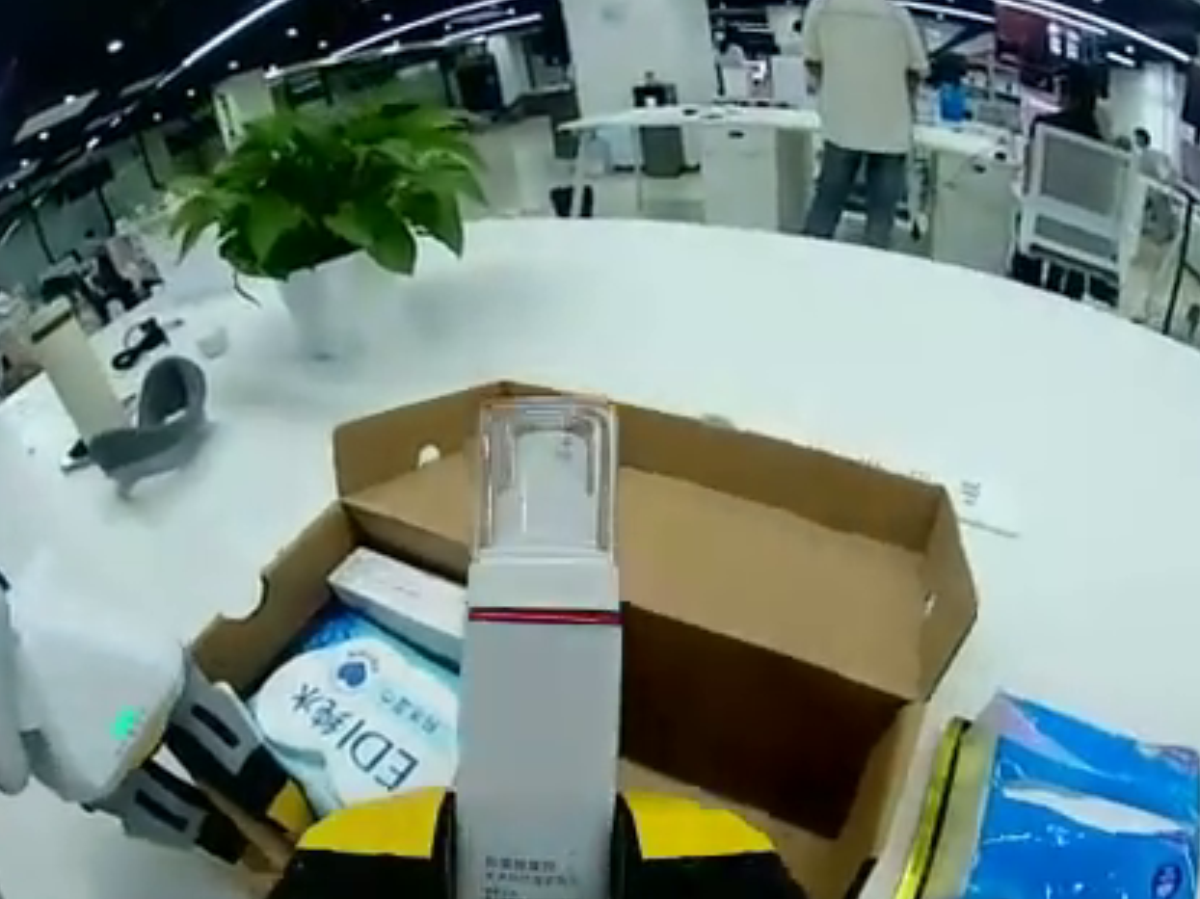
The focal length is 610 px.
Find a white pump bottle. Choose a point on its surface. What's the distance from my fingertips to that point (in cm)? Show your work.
Where the fingertips would meet: pixel (567, 770), depth: about 12.8 cm
White pump bottle: pixel (536, 741), depth: about 9.9 cm
Forward = object depth - fingertip depth = 9.9 - 12.8 = -2.9 cm
Right of the fingertips: about -0.8 cm
Down from the fingertips: about -1.8 cm
Straight-line distance = sqrt(forward^2 + right^2 + down^2) = sqrt((-2.9)^2 + (-0.8)^2 + (-1.8)^2) = 3.5 cm
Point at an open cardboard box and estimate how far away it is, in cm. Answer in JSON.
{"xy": [816, 573], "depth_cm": 26.0}
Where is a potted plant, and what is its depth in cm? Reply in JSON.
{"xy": [331, 192], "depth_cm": 55.6}
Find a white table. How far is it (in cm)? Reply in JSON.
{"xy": [816, 336], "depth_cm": 55.5}
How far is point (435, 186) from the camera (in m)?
0.568
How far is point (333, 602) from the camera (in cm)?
32.1
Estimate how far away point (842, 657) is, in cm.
19.8
